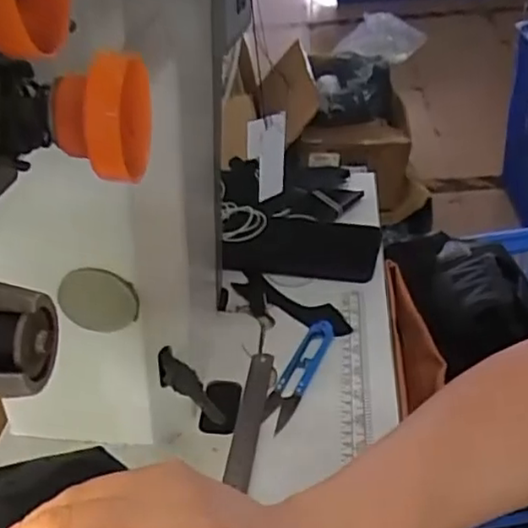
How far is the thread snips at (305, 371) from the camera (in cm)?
52.9
